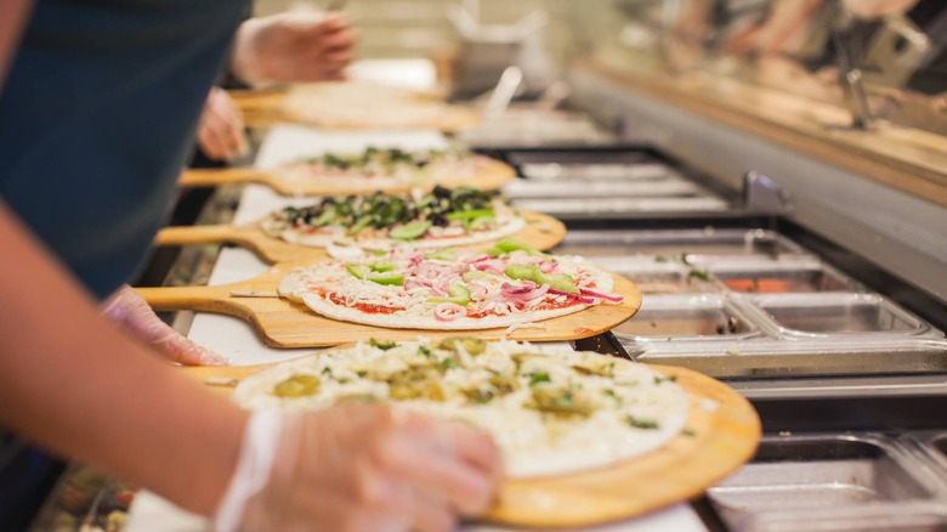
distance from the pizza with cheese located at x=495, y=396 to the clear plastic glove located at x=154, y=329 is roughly 27.6 centimeters
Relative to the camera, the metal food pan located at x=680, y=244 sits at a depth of 155.4 centimeters.
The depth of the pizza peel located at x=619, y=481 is 90.7 centimeters.
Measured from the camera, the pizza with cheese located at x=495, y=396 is 99.6 centimeters away.
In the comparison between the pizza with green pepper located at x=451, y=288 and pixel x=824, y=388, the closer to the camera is pixel x=824, y=388.
